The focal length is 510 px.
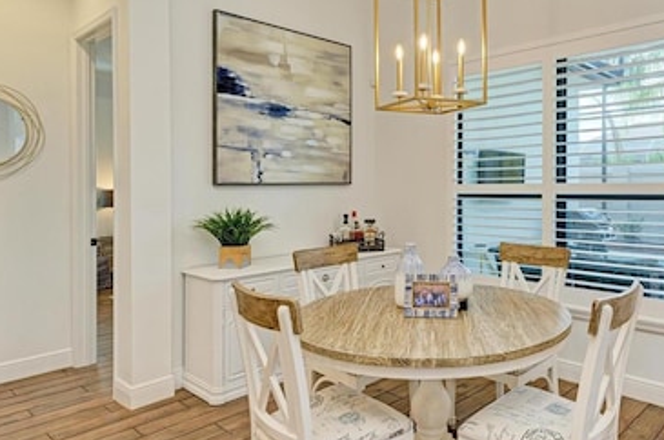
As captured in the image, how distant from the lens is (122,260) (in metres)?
3.40

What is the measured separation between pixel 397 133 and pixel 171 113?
1.76 metres

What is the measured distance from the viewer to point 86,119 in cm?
408

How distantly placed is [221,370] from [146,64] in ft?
6.21

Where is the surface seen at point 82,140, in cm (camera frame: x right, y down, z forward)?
(-177, -61, 411)

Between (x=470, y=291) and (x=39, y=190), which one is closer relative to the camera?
(x=470, y=291)

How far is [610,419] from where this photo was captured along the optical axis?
171 cm

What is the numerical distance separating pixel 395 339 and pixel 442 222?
2.20 m

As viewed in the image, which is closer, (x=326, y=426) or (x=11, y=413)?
(x=326, y=426)

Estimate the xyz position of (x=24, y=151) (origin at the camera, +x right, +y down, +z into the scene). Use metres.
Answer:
(-2.09, -0.50, 4.00)

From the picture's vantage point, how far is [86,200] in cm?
417

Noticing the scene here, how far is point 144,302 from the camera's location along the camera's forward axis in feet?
11.1

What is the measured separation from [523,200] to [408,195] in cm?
109

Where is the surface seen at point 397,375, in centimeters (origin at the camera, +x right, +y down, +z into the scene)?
(22, 49, 167)

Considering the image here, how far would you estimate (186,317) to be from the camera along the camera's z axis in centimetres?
357

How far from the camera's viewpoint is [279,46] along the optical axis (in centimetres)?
388

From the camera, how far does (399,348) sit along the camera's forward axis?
5.80 ft

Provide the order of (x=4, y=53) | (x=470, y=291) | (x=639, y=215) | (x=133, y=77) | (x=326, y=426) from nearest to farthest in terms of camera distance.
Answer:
(x=326, y=426)
(x=470, y=291)
(x=639, y=215)
(x=133, y=77)
(x=4, y=53)

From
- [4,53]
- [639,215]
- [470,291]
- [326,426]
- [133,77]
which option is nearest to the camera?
[326,426]

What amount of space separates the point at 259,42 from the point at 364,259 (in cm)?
177

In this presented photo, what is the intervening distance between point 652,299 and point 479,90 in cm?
187

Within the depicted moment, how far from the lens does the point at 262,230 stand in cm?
375

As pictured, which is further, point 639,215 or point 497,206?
point 497,206
